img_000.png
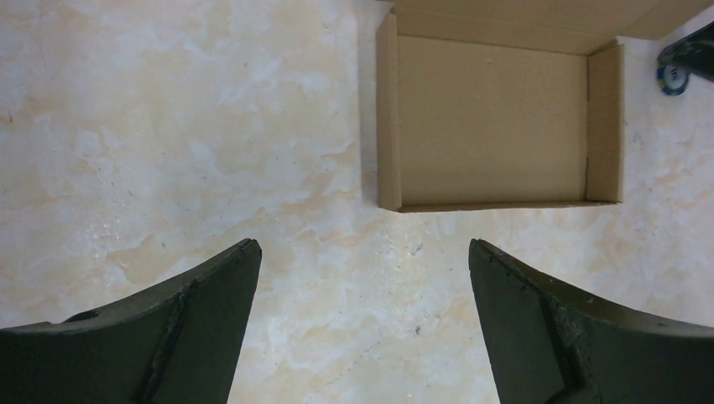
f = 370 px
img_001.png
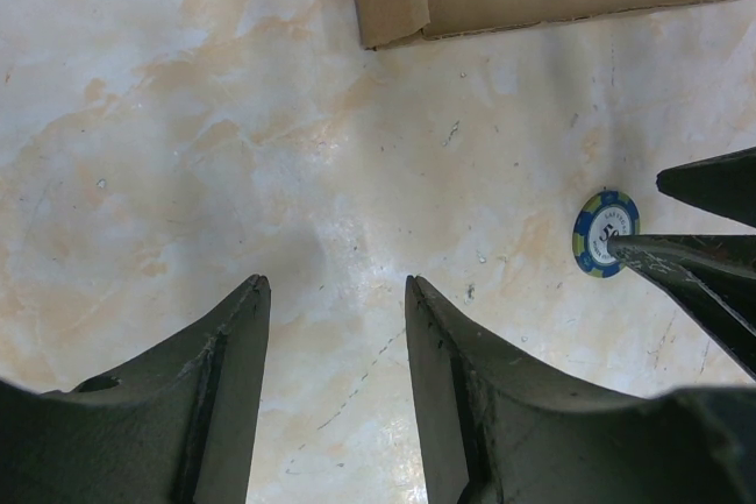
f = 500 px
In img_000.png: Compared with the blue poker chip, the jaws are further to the left in the image.
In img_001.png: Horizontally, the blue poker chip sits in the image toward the right.
